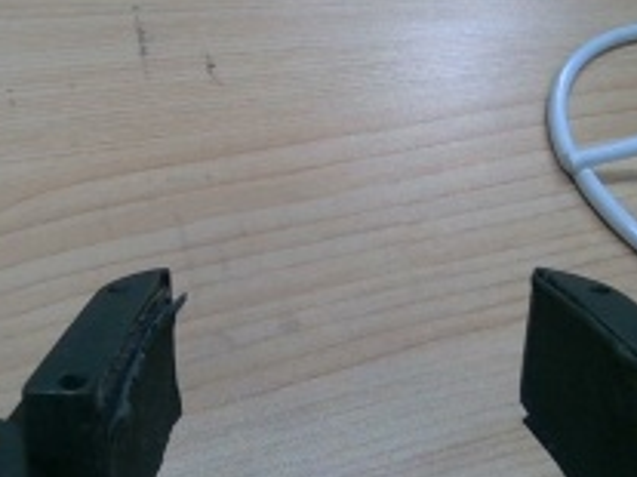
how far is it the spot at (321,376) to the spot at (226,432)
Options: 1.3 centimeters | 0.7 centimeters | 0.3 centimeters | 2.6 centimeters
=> 2.6 centimeters
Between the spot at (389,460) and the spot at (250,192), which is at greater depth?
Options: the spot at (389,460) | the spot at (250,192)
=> the spot at (250,192)
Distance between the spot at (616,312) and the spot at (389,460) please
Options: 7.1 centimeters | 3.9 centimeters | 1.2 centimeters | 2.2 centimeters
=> 7.1 centimeters
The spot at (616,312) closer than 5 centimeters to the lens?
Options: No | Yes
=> No
